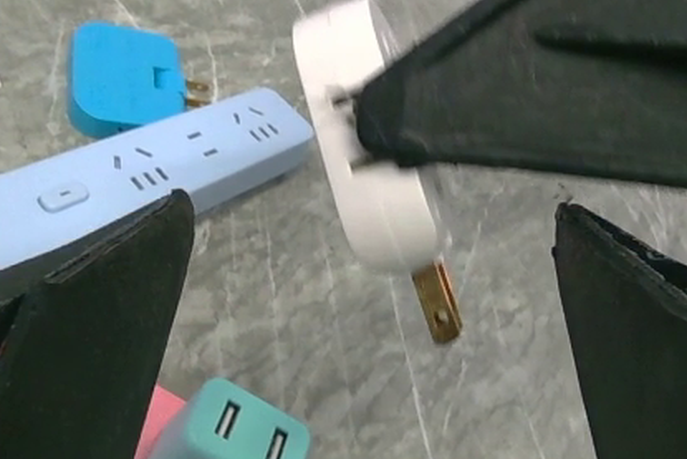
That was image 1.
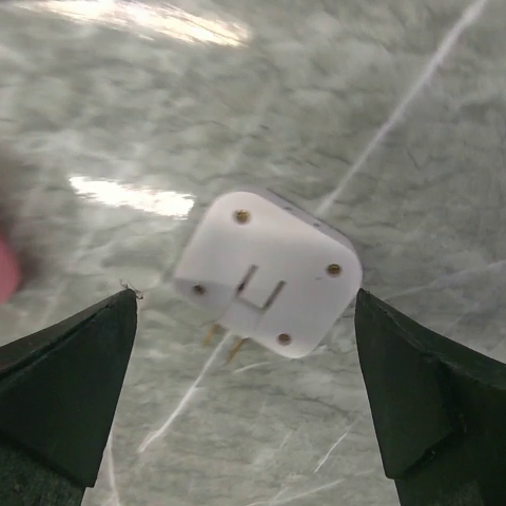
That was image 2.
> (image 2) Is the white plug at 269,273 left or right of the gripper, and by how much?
10 millimeters right
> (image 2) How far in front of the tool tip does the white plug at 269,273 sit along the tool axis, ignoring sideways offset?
14 millimeters
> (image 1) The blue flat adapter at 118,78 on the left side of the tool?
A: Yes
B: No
A
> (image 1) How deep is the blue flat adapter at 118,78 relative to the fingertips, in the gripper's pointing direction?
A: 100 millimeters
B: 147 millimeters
B
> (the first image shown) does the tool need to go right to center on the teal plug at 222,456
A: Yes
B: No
B
